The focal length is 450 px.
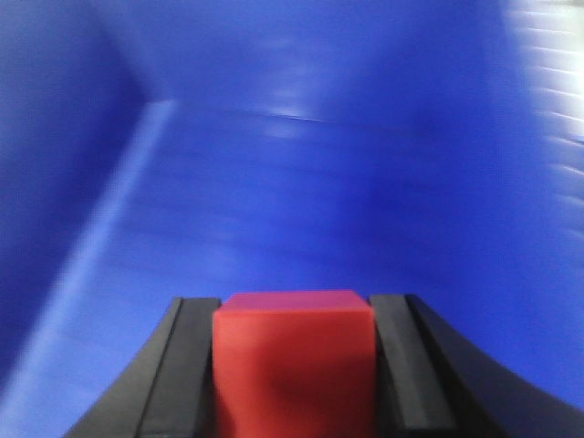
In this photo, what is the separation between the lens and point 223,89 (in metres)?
0.447

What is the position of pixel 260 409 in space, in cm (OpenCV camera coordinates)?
(-0.7, 4.4, 9.6)

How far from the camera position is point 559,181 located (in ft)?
0.730

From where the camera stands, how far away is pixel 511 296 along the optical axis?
10.51 inches

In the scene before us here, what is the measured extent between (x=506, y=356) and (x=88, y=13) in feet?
1.258

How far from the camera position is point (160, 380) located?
0.085m

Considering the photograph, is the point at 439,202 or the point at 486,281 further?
the point at 439,202

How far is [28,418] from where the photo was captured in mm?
303

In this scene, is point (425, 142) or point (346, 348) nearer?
point (346, 348)

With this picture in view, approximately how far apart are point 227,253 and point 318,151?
5.35 inches

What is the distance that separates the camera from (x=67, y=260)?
365 millimetres

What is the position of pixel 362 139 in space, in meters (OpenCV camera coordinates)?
(0.068, -0.063, 0.445)

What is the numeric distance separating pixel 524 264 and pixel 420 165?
19.0 cm

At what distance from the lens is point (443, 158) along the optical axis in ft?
1.412

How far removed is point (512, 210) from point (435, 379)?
0.204m

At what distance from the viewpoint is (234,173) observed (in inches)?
16.62

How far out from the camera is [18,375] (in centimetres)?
31.7

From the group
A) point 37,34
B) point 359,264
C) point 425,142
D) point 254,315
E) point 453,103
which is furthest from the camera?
point 425,142

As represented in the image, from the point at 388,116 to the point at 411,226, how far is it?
0.364ft

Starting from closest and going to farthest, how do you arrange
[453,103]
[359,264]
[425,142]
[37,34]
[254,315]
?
[254,315] < [37,34] < [359,264] < [453,103] < [425,142]

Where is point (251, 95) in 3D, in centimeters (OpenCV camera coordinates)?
(-4.1, -10.7, 44.5)

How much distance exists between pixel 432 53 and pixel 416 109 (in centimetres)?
5.8

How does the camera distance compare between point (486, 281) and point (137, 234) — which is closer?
point (486, 281)
